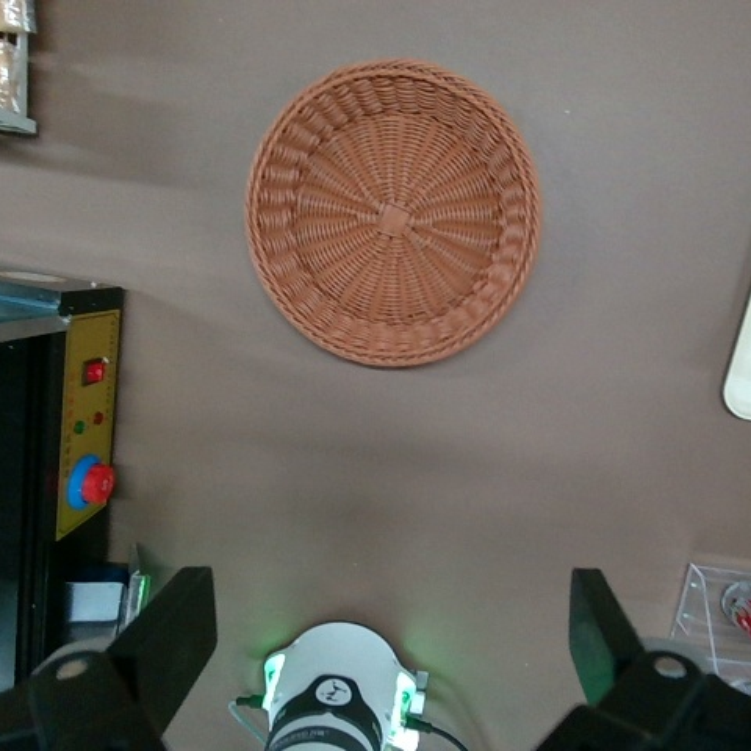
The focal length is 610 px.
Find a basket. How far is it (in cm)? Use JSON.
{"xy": [395, 191], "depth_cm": 63.4}
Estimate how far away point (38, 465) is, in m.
0.572
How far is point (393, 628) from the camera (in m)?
0.748
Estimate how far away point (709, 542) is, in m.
0.726
